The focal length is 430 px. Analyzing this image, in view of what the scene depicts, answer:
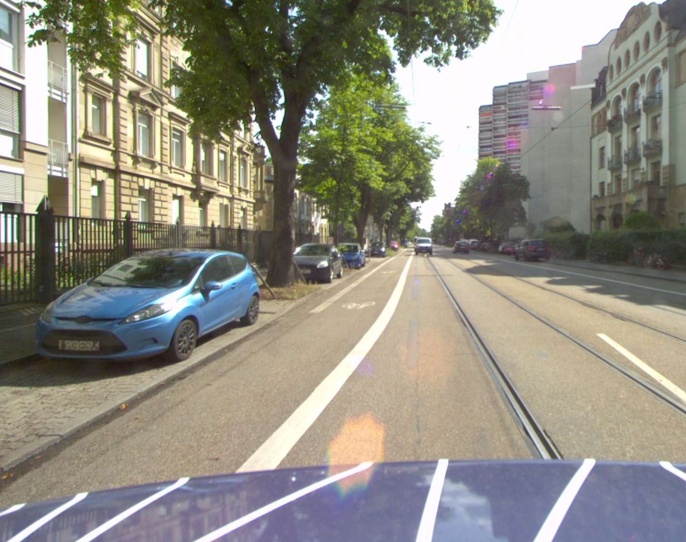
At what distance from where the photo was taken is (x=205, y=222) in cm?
3154

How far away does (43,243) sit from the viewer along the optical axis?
1110 centimetres

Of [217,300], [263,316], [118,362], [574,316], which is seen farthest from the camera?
[263,316]

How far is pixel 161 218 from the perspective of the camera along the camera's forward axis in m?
26.0

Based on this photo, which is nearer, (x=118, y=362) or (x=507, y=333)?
(x=118, y=362)

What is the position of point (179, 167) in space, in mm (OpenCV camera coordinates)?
(-9160, -6224, 28396)

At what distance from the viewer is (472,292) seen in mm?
12973

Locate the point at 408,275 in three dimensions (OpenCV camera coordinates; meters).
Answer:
(3.19, 0.22, 19.98)

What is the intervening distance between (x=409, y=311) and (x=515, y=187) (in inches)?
2094

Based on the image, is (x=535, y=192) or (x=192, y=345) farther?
(x=535, y=192)

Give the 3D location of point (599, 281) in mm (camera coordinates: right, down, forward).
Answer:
(10024, 491, 15200)

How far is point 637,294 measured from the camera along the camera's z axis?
38.2ft

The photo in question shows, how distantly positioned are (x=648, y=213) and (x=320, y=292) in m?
24.9

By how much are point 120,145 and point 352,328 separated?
1866 centimetres

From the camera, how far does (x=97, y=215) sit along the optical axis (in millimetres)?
22186

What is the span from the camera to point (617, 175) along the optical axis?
3351 cm

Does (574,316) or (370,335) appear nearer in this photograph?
(370,335)

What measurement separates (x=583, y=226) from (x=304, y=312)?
45325 mm

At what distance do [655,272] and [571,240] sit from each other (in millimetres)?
13122

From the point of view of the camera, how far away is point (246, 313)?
8.73m

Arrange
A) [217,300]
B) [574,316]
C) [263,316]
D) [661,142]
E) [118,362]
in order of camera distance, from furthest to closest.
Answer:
[661,142]
[263,316]
[574,316]
[217,300]
[118,362]

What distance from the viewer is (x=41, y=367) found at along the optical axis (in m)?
6.09

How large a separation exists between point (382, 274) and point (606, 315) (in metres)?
13.9
